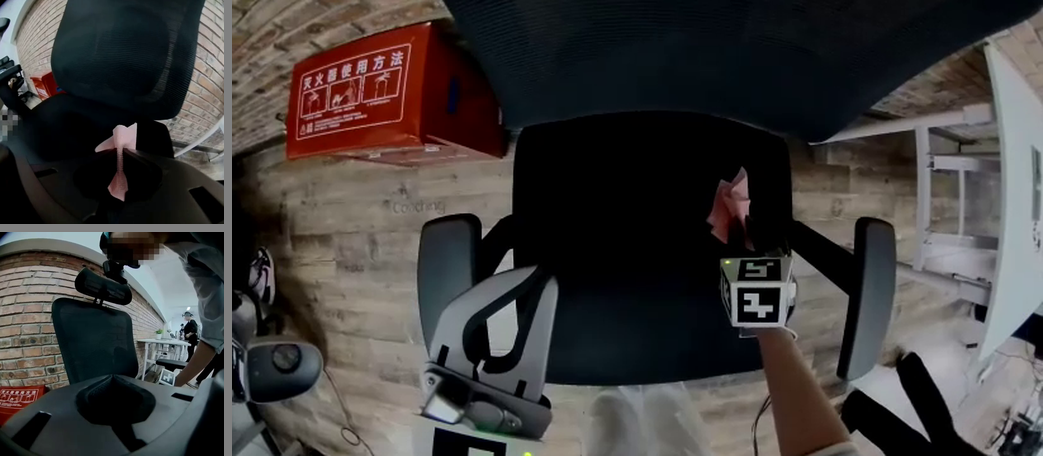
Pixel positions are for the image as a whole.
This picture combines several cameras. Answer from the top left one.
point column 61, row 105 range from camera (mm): 226
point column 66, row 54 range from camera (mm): 166
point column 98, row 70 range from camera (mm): 168
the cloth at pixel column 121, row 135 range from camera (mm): 111
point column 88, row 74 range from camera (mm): 186
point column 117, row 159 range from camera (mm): 101
